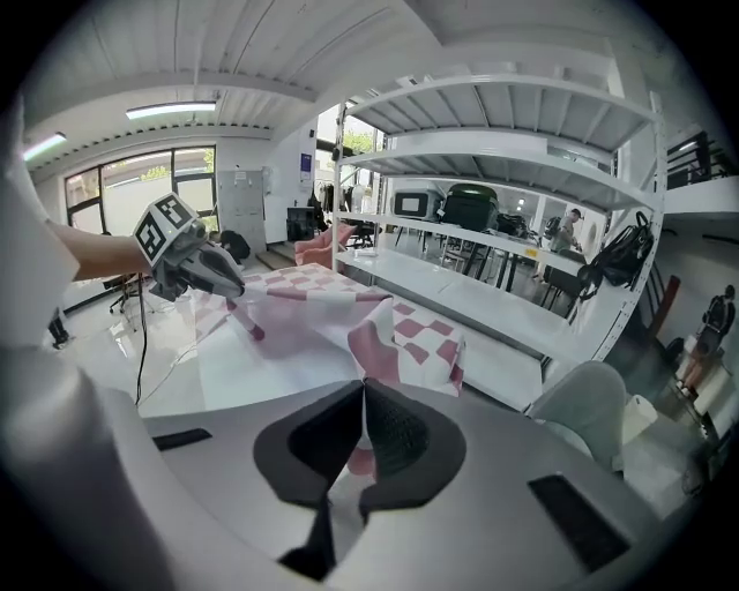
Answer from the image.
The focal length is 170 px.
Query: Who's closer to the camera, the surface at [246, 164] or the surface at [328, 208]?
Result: the surface at [246, 164]
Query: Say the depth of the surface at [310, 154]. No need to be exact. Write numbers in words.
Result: three hundred sixty-three centimetres
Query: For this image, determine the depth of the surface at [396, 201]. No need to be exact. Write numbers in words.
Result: one hundred eight centimetres
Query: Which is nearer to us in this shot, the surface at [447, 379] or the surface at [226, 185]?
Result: the surface at [447, 379]
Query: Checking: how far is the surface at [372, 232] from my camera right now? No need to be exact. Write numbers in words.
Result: two hundred ninety centimetres
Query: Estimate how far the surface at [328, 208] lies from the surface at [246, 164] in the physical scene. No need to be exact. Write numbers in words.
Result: two hundred thirty-seven centimetres
